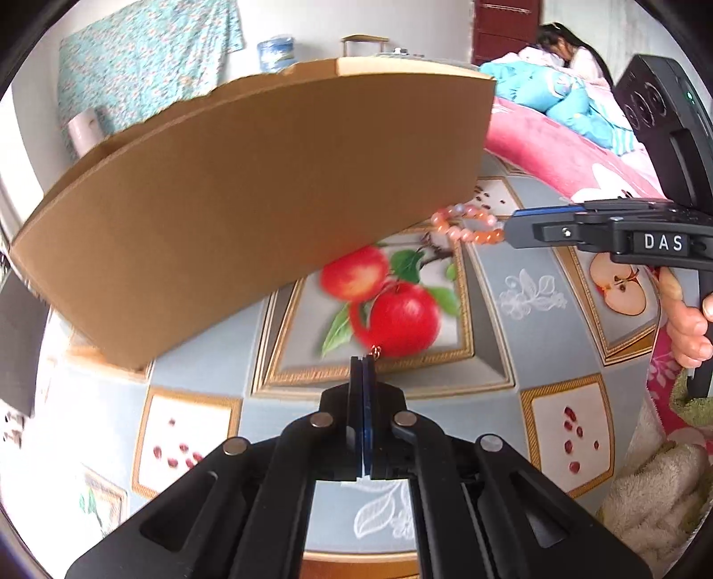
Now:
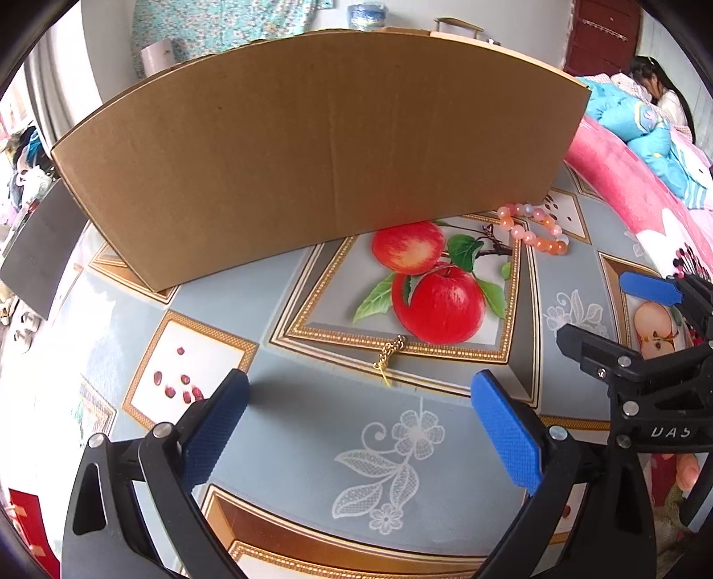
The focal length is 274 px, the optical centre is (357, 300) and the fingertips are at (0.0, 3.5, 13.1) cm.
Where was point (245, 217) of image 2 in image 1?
[201, 282]
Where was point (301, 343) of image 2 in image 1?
[280, 388]
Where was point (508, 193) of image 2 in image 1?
[438, 198]
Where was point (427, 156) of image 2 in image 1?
[352, 186]
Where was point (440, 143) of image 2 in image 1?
[361, 171]
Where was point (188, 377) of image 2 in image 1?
[185, 445]
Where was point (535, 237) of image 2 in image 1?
[472, 232]
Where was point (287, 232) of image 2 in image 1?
[242, 288]
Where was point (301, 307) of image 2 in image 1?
[271, 355]
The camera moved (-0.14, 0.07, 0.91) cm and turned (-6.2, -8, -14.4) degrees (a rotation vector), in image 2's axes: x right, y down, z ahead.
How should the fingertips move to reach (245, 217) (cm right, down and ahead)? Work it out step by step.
Match in image 1: (201, 282)
Lens distortion: too large to triangulate
Depth by eye ~ 11.8 cm
Right of the camera ~ -5.3 cm
Down from the camera ~ -3.9 cm
From the fingertips = (right, down, depth) - fingertips = (-5.3, -3.9, 11.8) - (0.0, 3.5, 13.1) = (-5.3, -7.4, -1.3) cm
Between the fingers? no
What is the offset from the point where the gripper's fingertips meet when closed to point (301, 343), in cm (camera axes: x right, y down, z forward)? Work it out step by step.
Match in image 1: (280, 388)
Lens distortion: small
Corrected for the turn = (280, 388) rotated by (6.2, 8, 14.4) degrees = (306, 338)
Parallax in x = 306 - 301 = 5 px, too small to triangulate
Depth by eye ~ 12.2 cm
Right of the camera = (x - centre x) * depth / focal length = (301 - 357) * 12.2 / 274 = -2.5 cm
Down from the camera = (y - centre y) * depth / focal length = (343 - 300) * 12.2 / 274 = 1.9 cm
From the fingertips = (right, down, depth) - fingertips = (-2.5, 1.9, 12.2) - (0.0, 3.5, 13.1) = (-2.5, -1.6, -0.9) cm
Between the fingers? maybe
